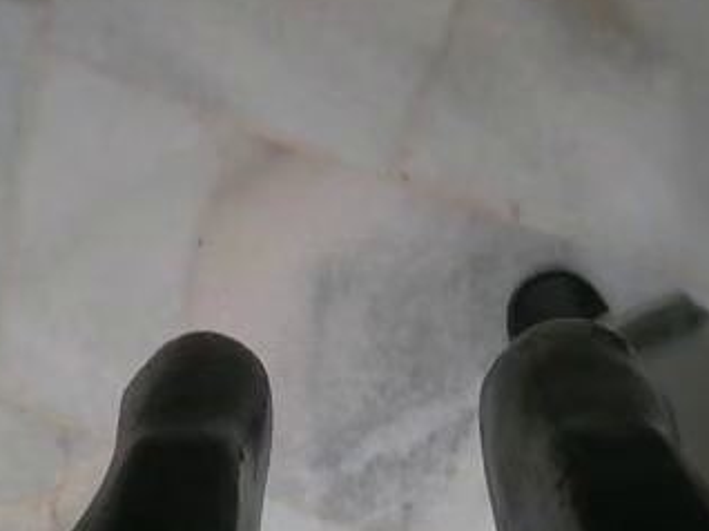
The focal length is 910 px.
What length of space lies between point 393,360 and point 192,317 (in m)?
0.14

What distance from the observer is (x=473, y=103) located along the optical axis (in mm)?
600

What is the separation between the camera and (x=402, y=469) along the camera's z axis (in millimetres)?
617

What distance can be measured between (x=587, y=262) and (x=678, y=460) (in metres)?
0.54

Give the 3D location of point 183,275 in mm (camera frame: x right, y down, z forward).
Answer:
(-118, 8, 623)

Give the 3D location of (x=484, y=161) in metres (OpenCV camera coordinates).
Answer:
(0.083, -0.066, 0.600)

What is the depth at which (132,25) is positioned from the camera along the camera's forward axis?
2.029 ft

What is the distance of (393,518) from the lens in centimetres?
61.9

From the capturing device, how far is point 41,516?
0.64 meters

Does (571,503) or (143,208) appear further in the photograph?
(143,208)

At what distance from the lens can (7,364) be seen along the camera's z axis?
639 millimetres

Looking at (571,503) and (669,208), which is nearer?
(571,503)

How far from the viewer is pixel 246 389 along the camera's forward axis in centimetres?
9.2

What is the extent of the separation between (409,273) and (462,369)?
0.07 metres

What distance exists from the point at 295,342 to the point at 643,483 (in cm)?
55.3

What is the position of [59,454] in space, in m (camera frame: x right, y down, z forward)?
(-0.214, 0.137, 0.639)

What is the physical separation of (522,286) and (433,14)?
7.24 inches

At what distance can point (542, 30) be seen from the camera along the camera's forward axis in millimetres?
594

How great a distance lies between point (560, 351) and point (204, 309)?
544 mm

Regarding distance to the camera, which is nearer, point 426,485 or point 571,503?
point 571,503

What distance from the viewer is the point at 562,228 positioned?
597 millimetres
